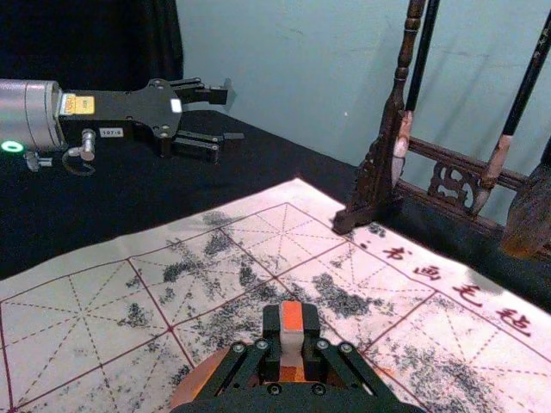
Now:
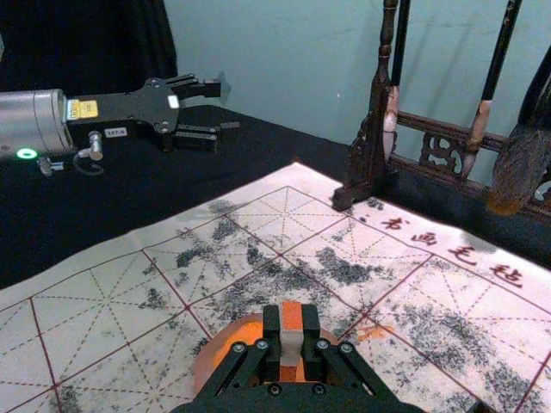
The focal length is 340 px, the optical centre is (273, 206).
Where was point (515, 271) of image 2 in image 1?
[523, 317]
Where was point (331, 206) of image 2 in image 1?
[332, 229]
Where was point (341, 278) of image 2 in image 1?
[338, 309]
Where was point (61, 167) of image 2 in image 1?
[49, 163]
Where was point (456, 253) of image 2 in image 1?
[461, 291]
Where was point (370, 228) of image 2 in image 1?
[371, 256]
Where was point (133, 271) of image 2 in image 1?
[116, 282]
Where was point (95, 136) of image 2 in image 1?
[88, 134]
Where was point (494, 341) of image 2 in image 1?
[501, 396]
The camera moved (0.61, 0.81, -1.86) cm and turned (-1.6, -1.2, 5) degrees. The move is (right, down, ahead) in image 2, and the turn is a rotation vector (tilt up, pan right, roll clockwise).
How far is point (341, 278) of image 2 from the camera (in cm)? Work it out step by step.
In image 1: (338, 309)
Lens distortion: small
With the camera's turn undone = (338, 309) rotated by (1.6, 1.2, -5) degrees = (353, 293)
Parallax in y = 293 - 278 = 15 px
Pixels from centre = 293 - 206 = 87 px
Depth = (focal length * move down - pixels from centre * move ahead) / parallax = (340 * 0.81 - 87 * (-1.86)) / 15 = (275.4 - (-161.82)) / 15 = 437.22 / 15 = 29.1 cm
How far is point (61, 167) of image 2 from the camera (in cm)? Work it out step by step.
In image 1: (49, 163)
Lens distortion: small
With the camera's turn undone = (49, 163) rotated by (1.6, 1.2, -5) degrees = (55, 173)
Parallax in x = 55 - 61 = -6 px, too small to triangulate
Estimated depth ~ 33.0 cm
